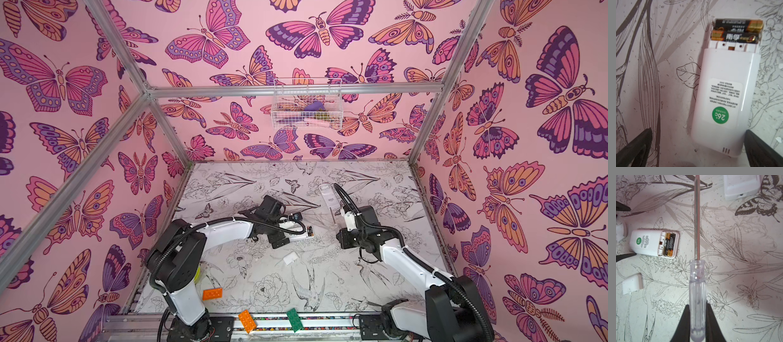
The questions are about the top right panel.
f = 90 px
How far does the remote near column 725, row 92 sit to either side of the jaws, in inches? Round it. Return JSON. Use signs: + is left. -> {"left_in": -1}
